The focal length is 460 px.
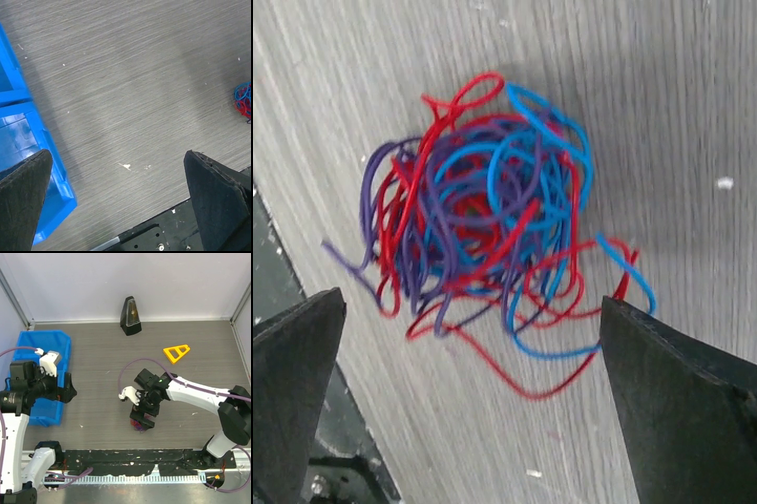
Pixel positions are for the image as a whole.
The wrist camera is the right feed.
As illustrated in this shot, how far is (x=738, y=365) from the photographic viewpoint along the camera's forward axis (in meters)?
0.091

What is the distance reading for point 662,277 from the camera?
18.2cm

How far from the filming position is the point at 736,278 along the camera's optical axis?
0.578 feet

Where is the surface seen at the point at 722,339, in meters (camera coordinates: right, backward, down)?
(0.088, -0.190, 0.036)

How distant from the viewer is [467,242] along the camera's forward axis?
14.9 cm

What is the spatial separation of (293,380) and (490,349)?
0.390 ft

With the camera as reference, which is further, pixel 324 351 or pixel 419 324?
pixel 419 324

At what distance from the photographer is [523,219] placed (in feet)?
0.446

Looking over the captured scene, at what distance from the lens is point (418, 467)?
0.277m

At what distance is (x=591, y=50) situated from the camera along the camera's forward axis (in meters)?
0.148

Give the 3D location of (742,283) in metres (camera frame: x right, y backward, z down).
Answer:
(0.090, -0.177, 0.012)

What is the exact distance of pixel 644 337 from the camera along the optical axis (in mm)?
113

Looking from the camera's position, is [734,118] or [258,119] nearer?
[734,118]

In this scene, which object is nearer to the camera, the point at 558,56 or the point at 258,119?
the point at 558,56

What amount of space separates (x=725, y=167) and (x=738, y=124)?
0.015 m

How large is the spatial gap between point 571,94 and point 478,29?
0.125 ft

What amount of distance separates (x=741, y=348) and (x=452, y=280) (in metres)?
0.125

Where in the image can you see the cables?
(492,214)
